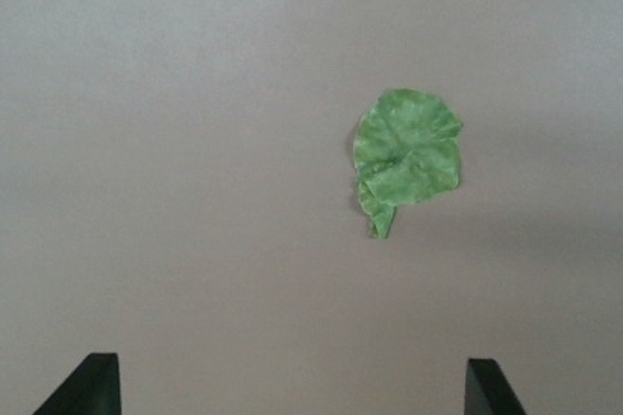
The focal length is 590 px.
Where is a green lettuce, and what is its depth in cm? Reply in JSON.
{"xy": [405, 143], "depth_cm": 55.7}
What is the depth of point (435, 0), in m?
0.547
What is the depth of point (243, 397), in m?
0.614
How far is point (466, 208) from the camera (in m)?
0.576
